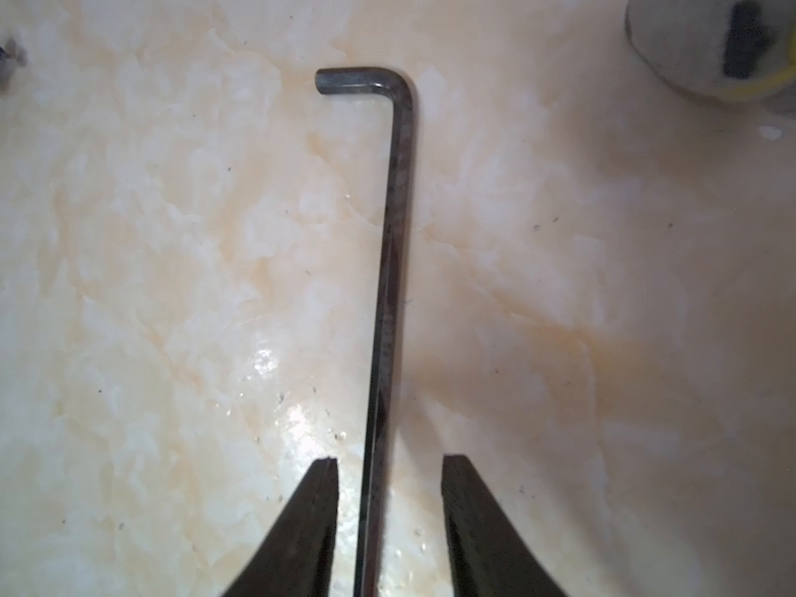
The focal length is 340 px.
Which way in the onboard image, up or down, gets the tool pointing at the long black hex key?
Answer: up
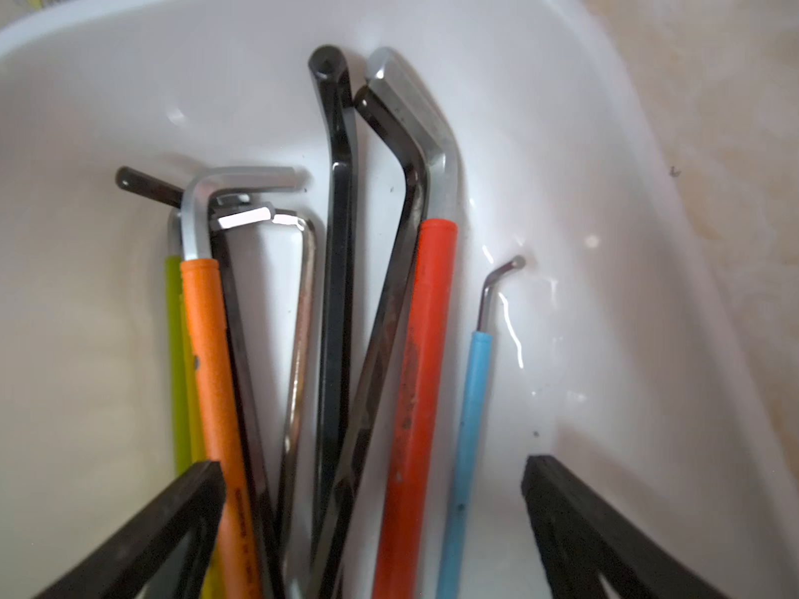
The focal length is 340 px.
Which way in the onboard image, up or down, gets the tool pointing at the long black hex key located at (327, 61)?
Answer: up
